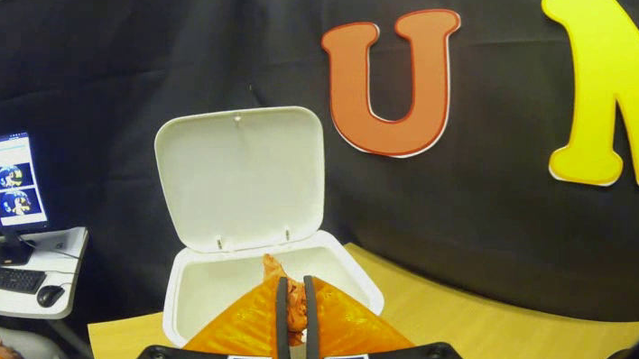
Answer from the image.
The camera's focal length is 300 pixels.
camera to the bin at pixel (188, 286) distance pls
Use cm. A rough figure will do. 30 cm
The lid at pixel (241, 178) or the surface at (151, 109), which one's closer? The lid at pixel (241, 178)
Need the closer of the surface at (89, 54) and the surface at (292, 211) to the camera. The surface at (292, 211)
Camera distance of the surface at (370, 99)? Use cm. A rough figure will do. 53 cm
